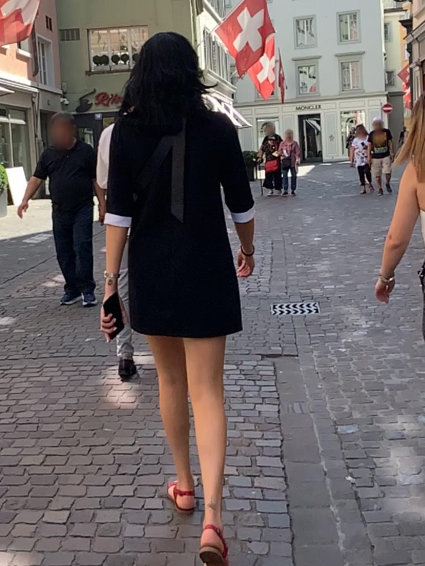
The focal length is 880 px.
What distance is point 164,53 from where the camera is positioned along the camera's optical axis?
2777 mm

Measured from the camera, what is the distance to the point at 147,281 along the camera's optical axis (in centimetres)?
290

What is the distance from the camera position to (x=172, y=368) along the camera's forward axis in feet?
10.4

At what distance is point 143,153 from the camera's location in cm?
285

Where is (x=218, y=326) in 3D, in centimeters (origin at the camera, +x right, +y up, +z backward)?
(2, -14, -295)

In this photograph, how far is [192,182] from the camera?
9.43 feet

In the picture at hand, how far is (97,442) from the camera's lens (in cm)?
401

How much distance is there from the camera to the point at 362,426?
4.17 meters

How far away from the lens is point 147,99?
2791 mm

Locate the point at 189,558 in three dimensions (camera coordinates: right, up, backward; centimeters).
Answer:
(-8, -88, -295)

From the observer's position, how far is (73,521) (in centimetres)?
321

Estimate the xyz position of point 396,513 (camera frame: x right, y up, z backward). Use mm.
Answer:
(647, -809, -3271)
